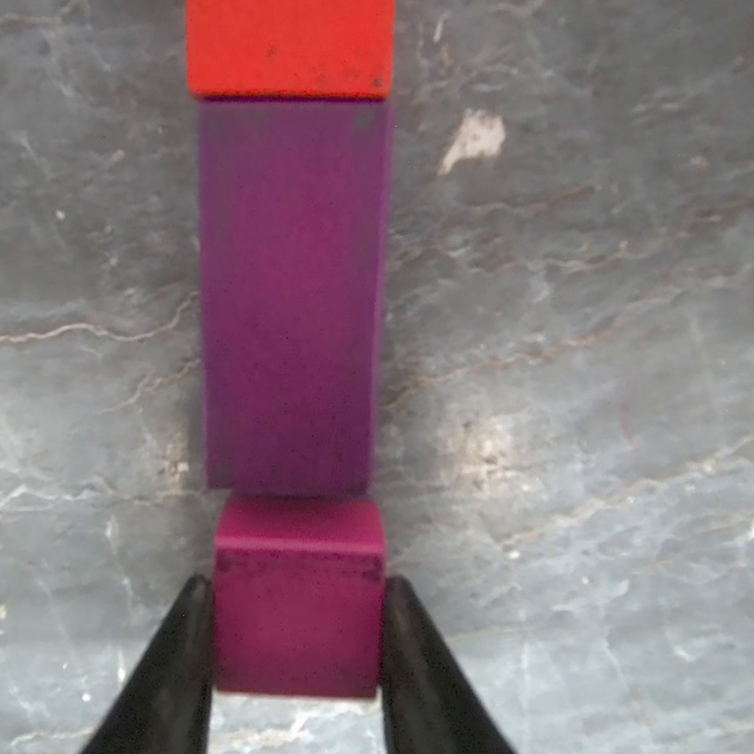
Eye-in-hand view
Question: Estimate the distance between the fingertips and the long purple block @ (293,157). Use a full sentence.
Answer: The long purple block @ (293,157) lies roughly 7.5 centimetres from the fingertips.

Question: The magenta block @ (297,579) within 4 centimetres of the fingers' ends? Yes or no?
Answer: yes

